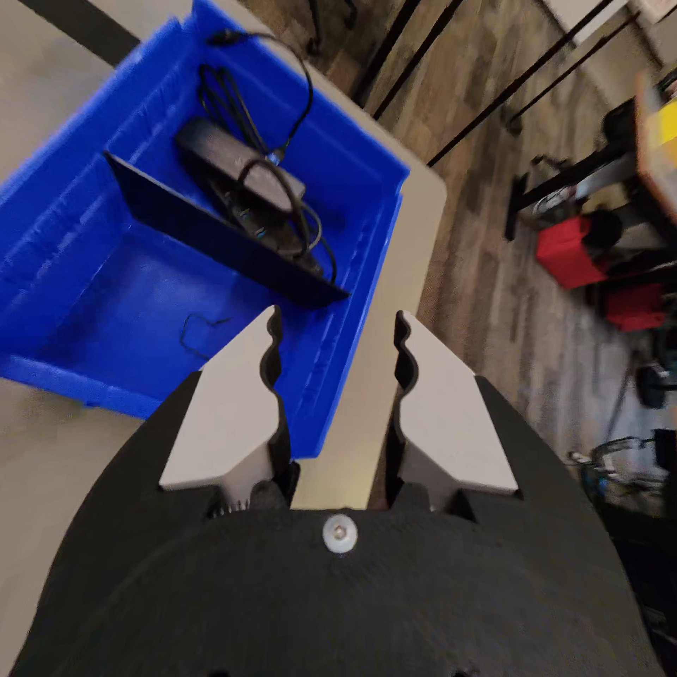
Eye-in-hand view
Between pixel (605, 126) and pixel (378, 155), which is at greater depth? pixel (605, 126)
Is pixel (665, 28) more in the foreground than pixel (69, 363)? no
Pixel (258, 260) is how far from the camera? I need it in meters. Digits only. 0.249
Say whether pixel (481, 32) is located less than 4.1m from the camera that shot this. yes
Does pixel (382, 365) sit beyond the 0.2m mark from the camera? yes
